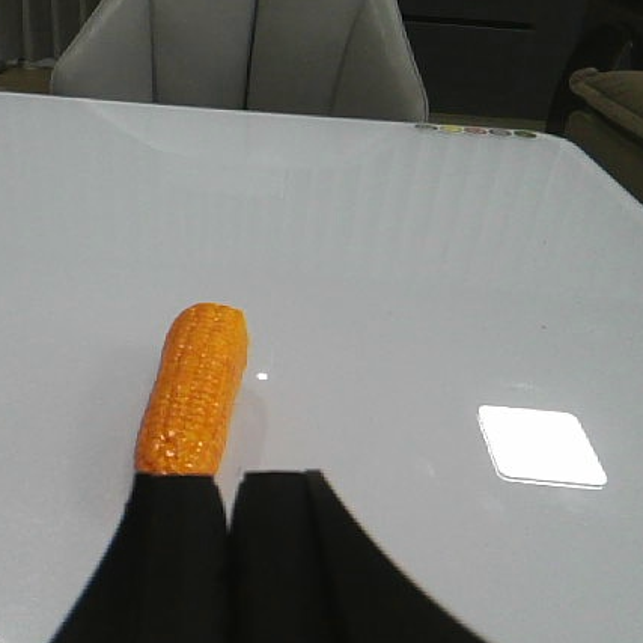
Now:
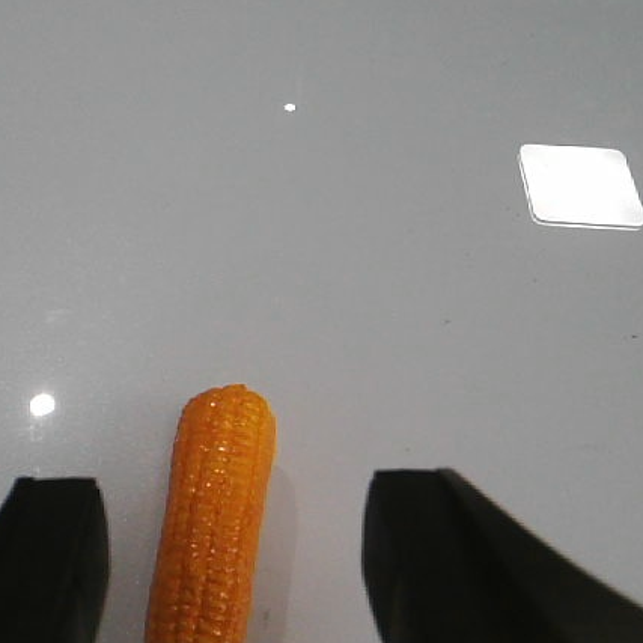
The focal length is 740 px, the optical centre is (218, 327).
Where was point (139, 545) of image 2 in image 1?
[130, 425]
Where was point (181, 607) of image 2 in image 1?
[169, 412]
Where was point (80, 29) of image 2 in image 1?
[97, 154]
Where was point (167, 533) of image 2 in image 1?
[158, 379]
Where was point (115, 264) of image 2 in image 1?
[117, 270]
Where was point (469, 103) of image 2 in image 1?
[404, 203]
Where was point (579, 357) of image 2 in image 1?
[502, 334]
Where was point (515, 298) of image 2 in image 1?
[448, 302]
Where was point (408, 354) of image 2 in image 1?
[361, 328]
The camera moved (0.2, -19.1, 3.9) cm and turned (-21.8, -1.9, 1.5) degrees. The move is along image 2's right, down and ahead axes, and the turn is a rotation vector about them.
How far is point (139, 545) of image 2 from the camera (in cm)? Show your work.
In image 1: (130, 425)
Lens distortion: small
With the camera's turn undone = (130, 425) rotated by (21.8, 1.9, -1.5) degrees = (152, 141)
Parallax in y = 141 - 545 = -404 px
Pixels from centre = 141 - 327 = -186 px
Depth = (focal length * move down - pixels from centre * move ahead) / parallax = (740 * (-19.1) - (-186) * 3.9) / (-404) = (-14134 - (-725.4)) / (-404) = -13408.6 / (-404) = 33.2 cm
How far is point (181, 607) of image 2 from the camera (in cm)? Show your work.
In image 1: (169, 412)
Lens distortion: small
With the camera's turn undone = (169, 412) rotated by (21.8, 1.9, -1.5) degrees = (191, 126)
Parallax in y = 126 - 607 = -481 px
Pixels from centre = 126 - 327 = -201 px
Depth = (focal length * move down - pixels from centre * move ahead) / parallax = (740 * (-19.1) - (-201) * 3.9) / (-481) = (-14134 - (-783.9)) / (-481) = -13350.1 / (-481) = 27.8 cm
